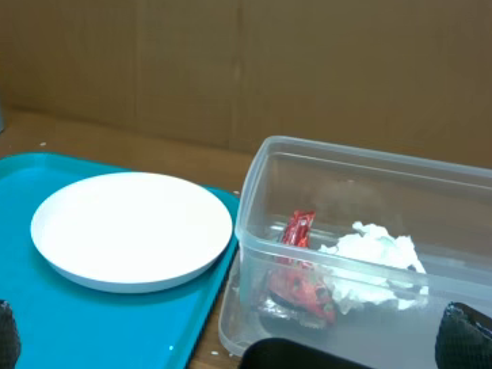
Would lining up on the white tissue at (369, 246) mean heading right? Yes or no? yes
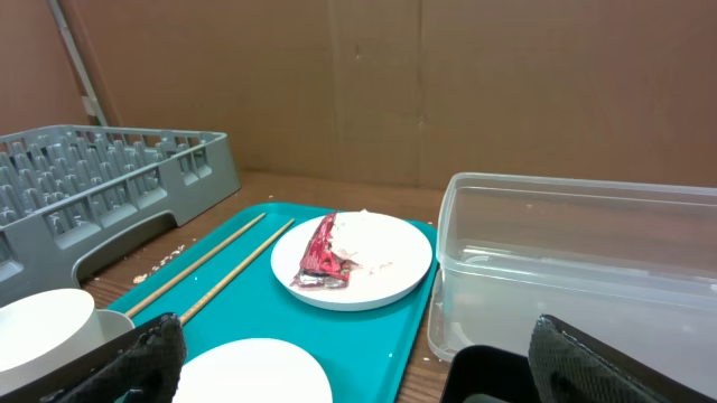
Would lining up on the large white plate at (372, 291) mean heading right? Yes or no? yes
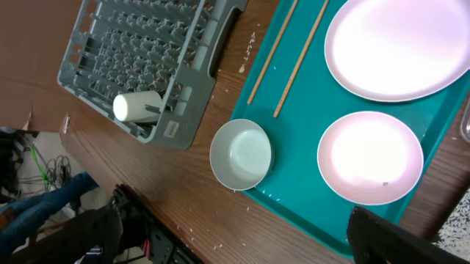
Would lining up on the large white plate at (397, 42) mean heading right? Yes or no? yes
